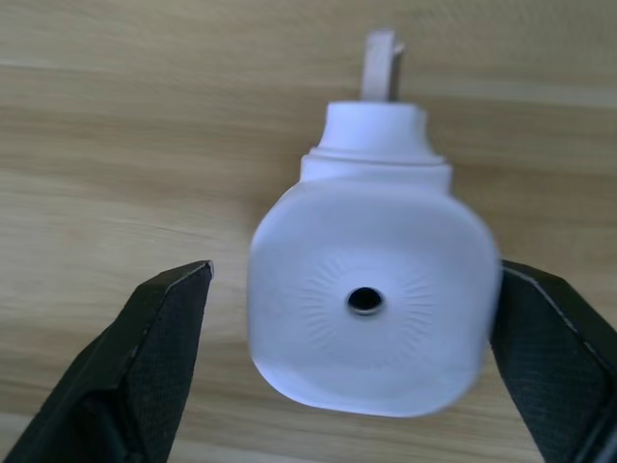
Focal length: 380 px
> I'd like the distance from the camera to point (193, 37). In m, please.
0.110
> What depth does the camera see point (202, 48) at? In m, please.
0.110
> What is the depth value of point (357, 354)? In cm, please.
8.5
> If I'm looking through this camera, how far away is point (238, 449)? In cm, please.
14.1
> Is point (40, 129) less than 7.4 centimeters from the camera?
No
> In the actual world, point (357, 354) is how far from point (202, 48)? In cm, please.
9.6
